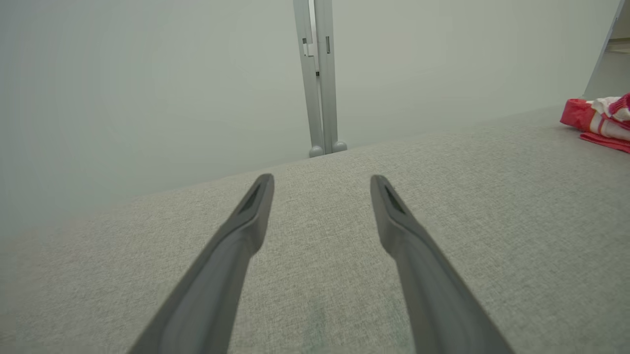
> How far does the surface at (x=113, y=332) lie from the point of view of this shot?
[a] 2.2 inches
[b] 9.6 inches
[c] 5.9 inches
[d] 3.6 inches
c
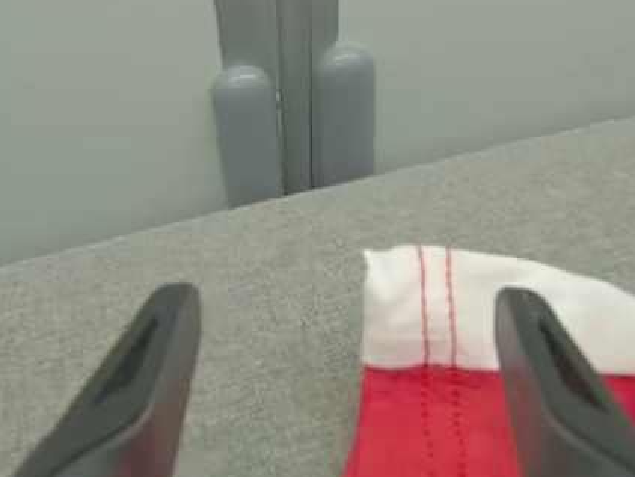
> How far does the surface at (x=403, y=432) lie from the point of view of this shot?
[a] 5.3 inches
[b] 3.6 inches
a
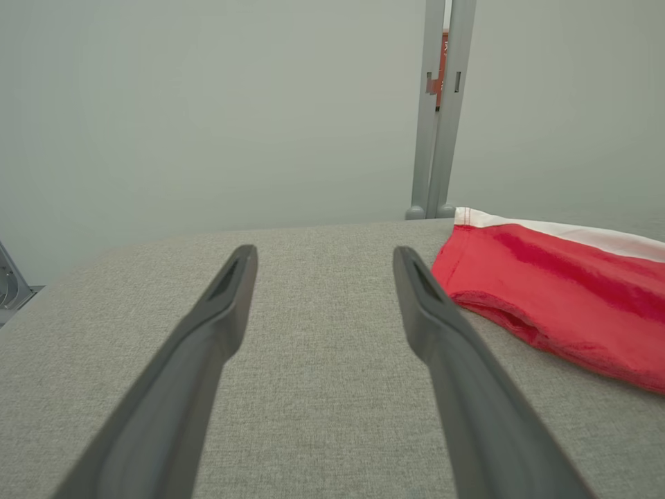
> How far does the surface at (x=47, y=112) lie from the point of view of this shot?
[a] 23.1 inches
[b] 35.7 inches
a
